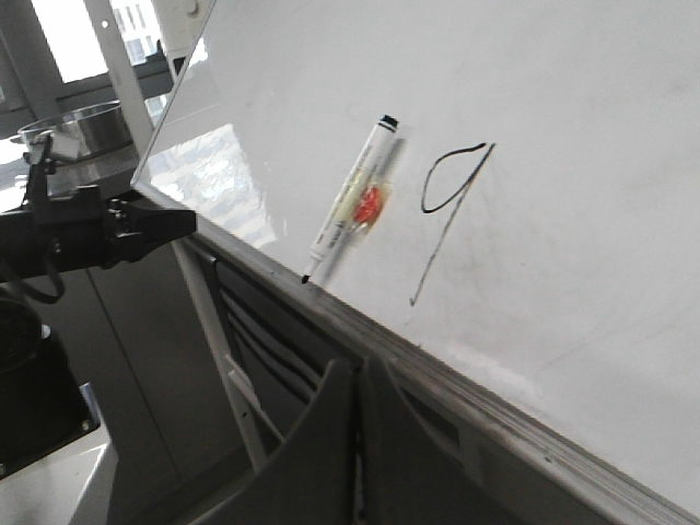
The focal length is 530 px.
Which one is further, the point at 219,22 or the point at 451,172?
the point at 219,22

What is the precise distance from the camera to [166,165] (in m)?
0.79

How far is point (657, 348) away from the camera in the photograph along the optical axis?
230 mm

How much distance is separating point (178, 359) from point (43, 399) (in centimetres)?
75.8

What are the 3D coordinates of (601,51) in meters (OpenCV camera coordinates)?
(0.136, -0.110, 0.297)

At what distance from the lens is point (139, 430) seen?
120.5 centimetres

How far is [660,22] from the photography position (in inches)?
10.91

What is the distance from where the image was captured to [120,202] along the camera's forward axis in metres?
0.46

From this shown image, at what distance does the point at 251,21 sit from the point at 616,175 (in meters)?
0.59

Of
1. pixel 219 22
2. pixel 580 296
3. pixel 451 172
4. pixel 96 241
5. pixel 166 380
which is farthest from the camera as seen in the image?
pixel 166 380

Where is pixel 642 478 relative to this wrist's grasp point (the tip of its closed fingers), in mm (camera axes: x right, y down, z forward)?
(116, 60, 101)

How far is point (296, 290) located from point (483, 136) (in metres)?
0.19

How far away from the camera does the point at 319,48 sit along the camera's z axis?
54.8 cm

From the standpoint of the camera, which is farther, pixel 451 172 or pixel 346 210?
pixel 346 210

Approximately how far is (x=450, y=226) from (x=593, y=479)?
0.531 feet

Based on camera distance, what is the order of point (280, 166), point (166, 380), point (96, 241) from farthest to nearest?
1. point (166, 380)
2. point (280, 166)
3. point (96, 241)

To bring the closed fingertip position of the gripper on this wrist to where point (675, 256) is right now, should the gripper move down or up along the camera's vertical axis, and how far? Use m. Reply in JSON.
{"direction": "up", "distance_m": 0.030}

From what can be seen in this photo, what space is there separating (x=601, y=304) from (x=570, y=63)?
144 millimetres

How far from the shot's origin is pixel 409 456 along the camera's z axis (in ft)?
0.24

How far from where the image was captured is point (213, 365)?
1239 mm

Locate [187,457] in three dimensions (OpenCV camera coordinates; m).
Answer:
(-0.399, 0.494, 1.290)

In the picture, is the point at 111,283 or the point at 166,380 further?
the point at 166,380

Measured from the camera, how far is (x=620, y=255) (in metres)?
0.25

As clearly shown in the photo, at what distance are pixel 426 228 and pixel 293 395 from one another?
375 mm

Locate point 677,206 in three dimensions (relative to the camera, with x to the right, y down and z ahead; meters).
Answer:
(0.145, -0.020, 0.243)

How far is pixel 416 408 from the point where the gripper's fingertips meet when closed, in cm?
24.2

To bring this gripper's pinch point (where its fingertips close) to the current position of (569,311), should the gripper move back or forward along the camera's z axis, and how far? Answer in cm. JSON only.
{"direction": "forward", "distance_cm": 14.6}
